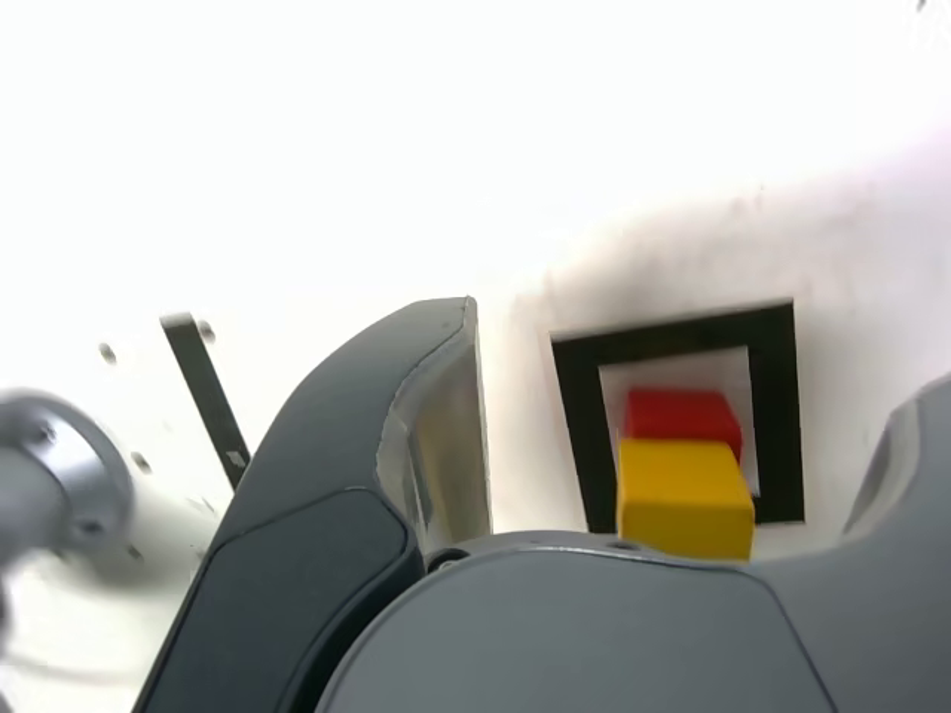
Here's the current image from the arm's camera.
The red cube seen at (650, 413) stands 33 mm high.
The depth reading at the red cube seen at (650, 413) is 234 mm.
